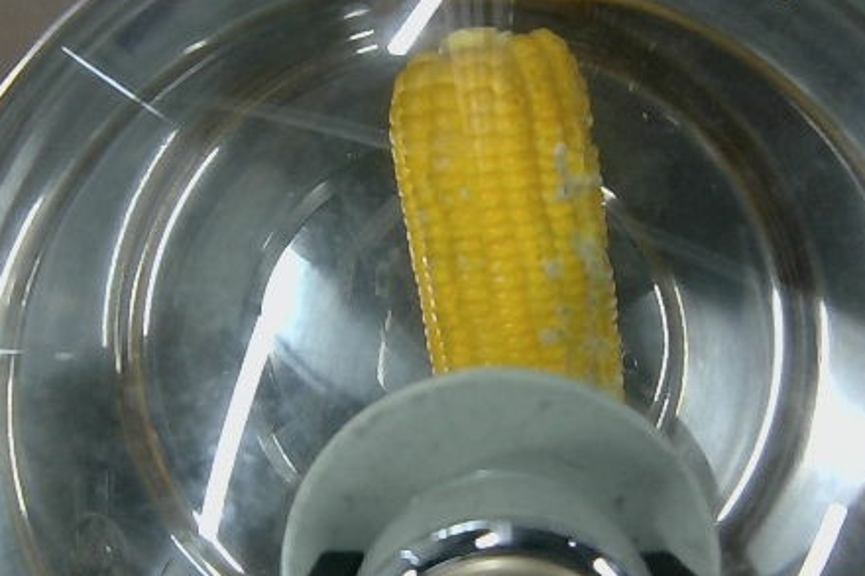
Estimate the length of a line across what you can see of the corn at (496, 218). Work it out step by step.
Actual span ≈ 4.9 cm
Edges: (407, 229), (604, 205)
Span in the image = sqrt((604 - 407)^2 + (229 - 205)^2) = 198 px
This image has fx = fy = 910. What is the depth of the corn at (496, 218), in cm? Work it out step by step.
Distance from the camera = focal length * actual span / span in the image = 910 * 4.9 / 198 = 22.5 cm
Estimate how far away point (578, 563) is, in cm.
11.8
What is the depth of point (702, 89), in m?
0.214
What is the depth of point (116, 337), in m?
0.238
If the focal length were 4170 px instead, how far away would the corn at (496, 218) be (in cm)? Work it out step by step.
Distance from the camera = focal length * actual span / span in the image = 4170 * 4.9 / 198 = 103.2 cm
